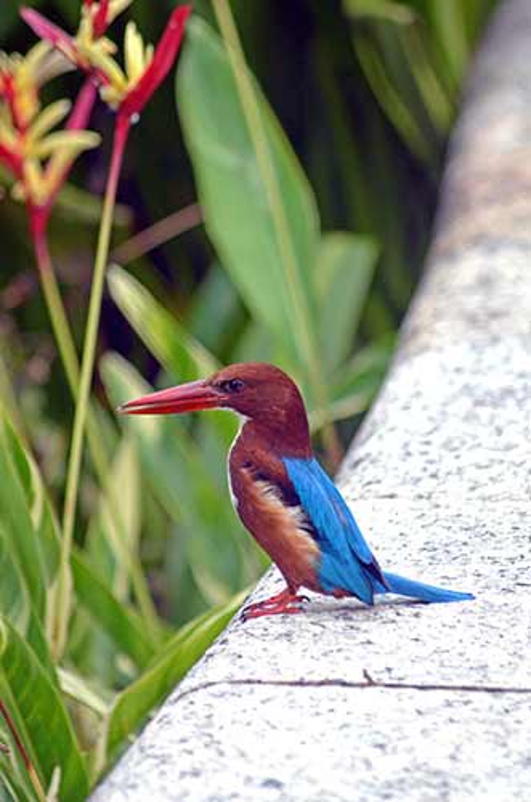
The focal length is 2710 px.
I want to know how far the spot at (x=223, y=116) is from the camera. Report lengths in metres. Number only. 2.37
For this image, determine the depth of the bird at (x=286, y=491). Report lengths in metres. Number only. 1.40
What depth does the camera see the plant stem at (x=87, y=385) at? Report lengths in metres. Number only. 1.69
